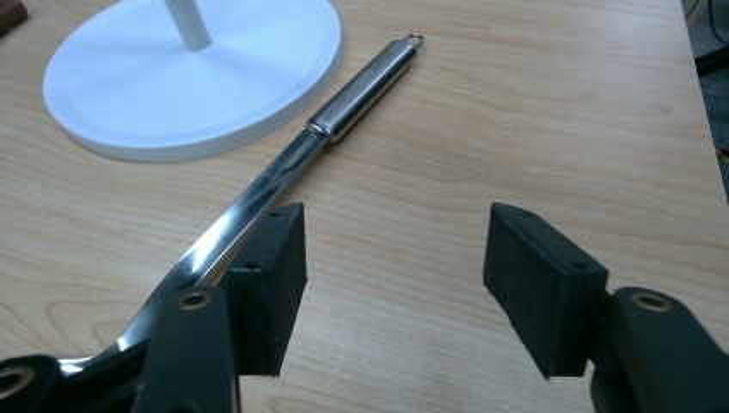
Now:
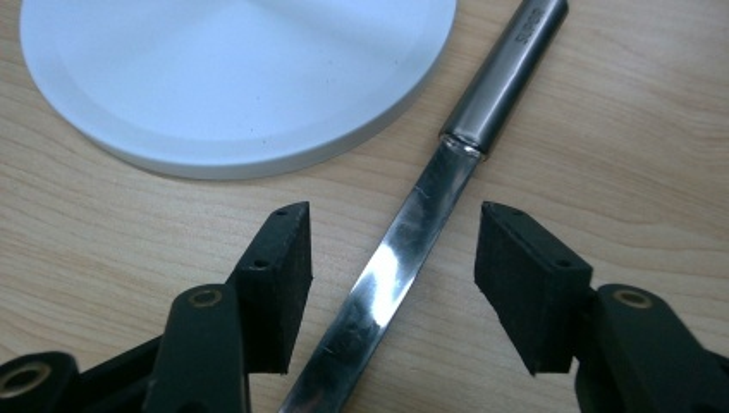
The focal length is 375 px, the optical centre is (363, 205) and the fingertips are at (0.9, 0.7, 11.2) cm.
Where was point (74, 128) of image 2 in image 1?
[67, 133]
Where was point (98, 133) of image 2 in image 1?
[81, 132]
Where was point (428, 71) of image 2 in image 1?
[309, 91]
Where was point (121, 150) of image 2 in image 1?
[97, 142]
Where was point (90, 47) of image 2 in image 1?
[88, 85]
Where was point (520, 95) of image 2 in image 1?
[371, 103]
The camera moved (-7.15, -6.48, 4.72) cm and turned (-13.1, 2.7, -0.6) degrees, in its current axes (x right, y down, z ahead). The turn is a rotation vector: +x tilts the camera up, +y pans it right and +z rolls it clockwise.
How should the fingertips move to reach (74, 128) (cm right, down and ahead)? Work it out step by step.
Same point in image 1: (67, 133)
Lens distortion: small
With the camera's turn undone = (67, 133) rotated by (13.1, -2.7, 0.6) degrees = (14, 29)
Disparity in y = 29 - 128 = -99 px
Pixels from centre = 29 - 205 = -176 px
Depth = (focal length × move down - pixels from centre × move ahead) / disparity = (375 × (-6.48) - (-176) × 4.72) / (-99) = (-2430 - (-830.72)) / (-99) = -1599.28 / (-99) = 16.2 cm
Right of the camera = (x - centre x) × depth / focal length = (74 - 363) × 16.2 / 375 = -12.5 cm
Down from the camera = (y - centre y) × depth / focal length = (128 - 205) × 16.2 / 375 = -3.3 cm
From the fingertips = (right, down, depth) - fingertips = (-12.5, -3.3, 16.2) - (0.9, 0.7, 11.2) = (-13.4, -4.0, 5.0) cm
Between the fingers? no
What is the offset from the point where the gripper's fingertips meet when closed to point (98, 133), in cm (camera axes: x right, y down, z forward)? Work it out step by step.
Same point in image 1: (81, 132)
Lens distortion: small
With the camera's turn undone = (81, 132) rotated by (13.1, -2.7, 0.6) degrees = (30, 29)
Disparity in y = 29 - 133 = -104 px
Pixels from centre = 29 - 205 = -176 px
Depth = (focal length × move down - pixels from centre × move ahead) / disparity = (375 × (-6.48) - (-176) × 4.72) / (-104) = (-2430 - (-830.72)) / (-104) = -1599.28 / (-104) = 15.4 cm
Right of the camera = (x - centre x) × depth / focal length = (98 - 363) × 15.4 / 375 = -10.9 cm
Down from the camera = (y - centre y) × depth / focal length = (133 - 205) × 15.4 / 375 = -3.0 cm
From the fingertips = (right, down, depth) - fingertips = (-10.9, -3.0, 15.4) - (0.9, 0.7, 11.2) = (-11.8, -3.7, 4.2) cm
Between the fingers? no
